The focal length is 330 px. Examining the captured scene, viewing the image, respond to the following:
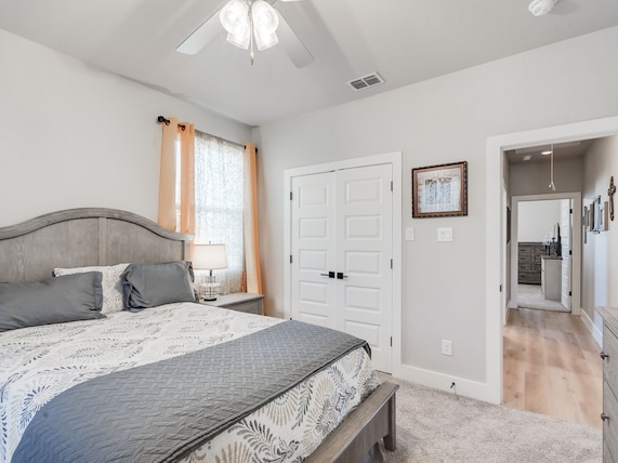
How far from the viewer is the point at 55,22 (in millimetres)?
2288

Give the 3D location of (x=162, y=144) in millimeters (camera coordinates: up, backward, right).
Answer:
(858, -3248, -1435)

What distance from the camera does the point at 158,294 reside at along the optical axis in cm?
262

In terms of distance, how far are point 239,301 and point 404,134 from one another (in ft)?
7.51

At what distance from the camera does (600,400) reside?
261 centimetres

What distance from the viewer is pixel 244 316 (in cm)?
232

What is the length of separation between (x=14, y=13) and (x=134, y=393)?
2648mm

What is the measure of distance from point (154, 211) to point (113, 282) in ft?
2.87

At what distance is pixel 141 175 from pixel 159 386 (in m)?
2.45

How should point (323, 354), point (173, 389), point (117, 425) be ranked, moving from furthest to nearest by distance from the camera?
point (323, 354), point (173, 389), point (117, 425)

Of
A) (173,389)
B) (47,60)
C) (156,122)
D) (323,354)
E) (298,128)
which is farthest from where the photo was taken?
(298,128)

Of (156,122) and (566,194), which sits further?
(566,194)

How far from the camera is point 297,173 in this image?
381 cm

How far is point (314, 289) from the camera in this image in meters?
3.69

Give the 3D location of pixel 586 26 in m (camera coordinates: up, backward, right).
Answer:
(1.37, -2.18, 1.86)

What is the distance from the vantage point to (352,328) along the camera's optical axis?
3386 millimetres

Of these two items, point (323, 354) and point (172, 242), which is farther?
point (172, 242)

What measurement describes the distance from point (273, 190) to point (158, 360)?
2.79 meters

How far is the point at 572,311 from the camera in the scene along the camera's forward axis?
5.61 metres

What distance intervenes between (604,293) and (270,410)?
4.67 metres

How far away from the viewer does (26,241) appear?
7.73 feet

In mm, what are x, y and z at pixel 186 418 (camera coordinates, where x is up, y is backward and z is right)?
(-579, -1023, -379)

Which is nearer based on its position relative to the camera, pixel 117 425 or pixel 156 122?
pixel 117 425
